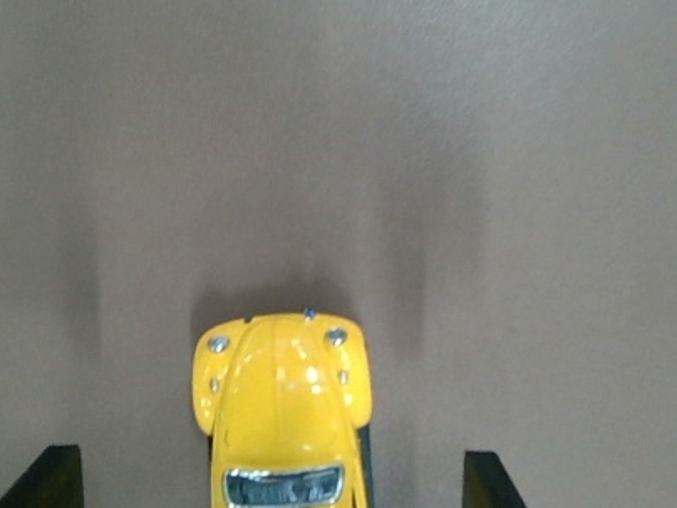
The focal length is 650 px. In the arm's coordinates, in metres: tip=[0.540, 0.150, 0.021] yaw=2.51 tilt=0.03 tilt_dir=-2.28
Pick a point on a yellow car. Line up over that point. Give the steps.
Yellow car: pixel (284, 476)
Where the gripper would land: (278, 463)
Gap right in the image ≈ 0.002 m
Gap up in the image ≈ 0.003 m
Image right, in the arm's axes = (cos(yaw), sin(yaw)) = (cos(2.51), sin(2.51)) = (-0.807, 0.590)
Image up, in the arm's axes = (-sin(yaw), cos(yaw)) = (-0.590, -0.807)
Move = gap right · image right + gap up · image up = 0.002 · (-0.807, 0.590) + 0.003 · (-0.590, -0.807) = (-0.003, -0.001) m
Target = tip + move = (0.540, 0.150) + (-0.003, -0.001) = (0.537, 0.149) m
Length of the move = √((-0.003)² + (-0.001)²) = 0.003 m
Lined up before the move (within 0.02 m)? 0.003 < 0.02, so yes
